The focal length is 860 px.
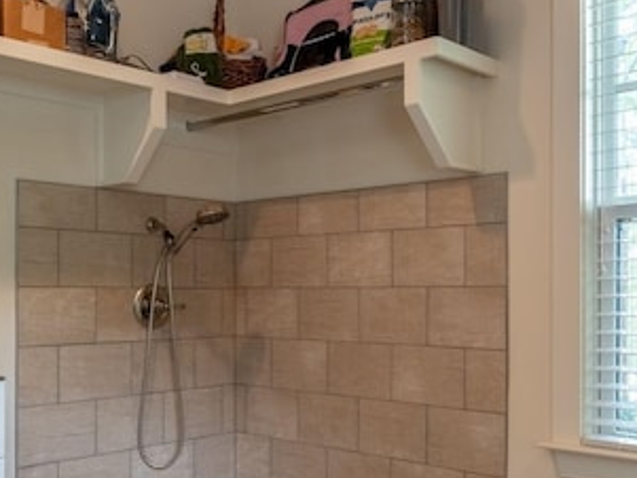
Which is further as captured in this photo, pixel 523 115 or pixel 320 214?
pixel 320 214

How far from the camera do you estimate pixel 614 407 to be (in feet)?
8.34

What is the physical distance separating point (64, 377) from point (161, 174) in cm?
87

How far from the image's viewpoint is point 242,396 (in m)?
3.56

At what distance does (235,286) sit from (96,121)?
2.94ft

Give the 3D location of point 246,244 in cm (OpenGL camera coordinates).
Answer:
(-30, -3, -360)

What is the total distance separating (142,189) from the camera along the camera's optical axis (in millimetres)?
3295

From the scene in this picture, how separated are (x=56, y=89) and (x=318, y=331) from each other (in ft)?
4.24

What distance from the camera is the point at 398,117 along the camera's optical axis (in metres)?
3.11

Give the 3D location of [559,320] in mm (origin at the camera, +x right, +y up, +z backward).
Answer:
(737, -251, -2633)

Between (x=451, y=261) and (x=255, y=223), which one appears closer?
(x=451, y=261)

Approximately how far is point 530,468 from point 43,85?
2.07 m

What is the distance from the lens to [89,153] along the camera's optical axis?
3150 mm

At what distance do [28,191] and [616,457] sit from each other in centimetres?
208

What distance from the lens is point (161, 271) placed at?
131 inches

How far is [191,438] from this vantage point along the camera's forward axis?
134 inches

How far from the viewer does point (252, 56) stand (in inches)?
131

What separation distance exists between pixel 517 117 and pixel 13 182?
66.2 inches

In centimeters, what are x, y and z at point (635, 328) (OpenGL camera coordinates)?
(93, -27, -253)

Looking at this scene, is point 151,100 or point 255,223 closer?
point 151,100

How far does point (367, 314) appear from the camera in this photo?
315 centimetres
